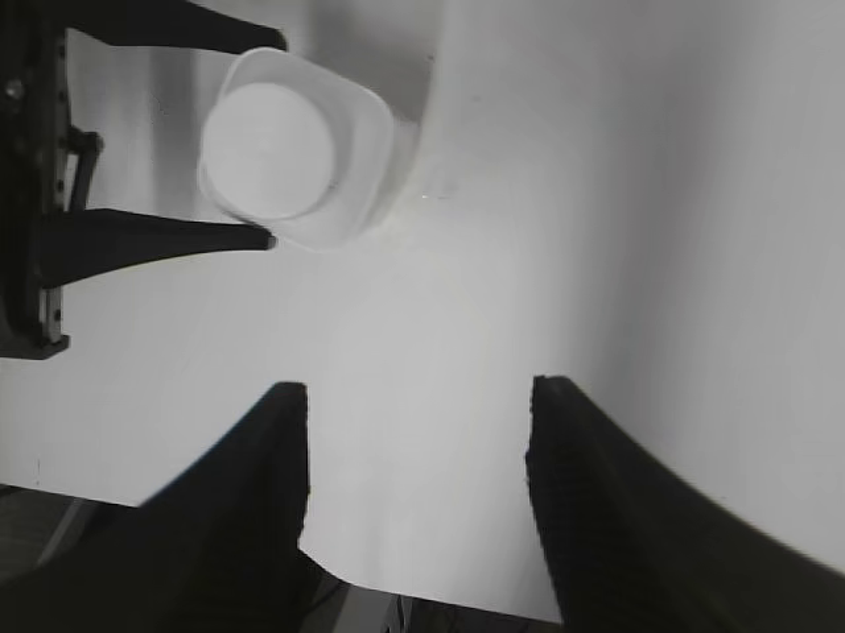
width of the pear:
Pear not found.
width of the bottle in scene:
5.7 centimetres.
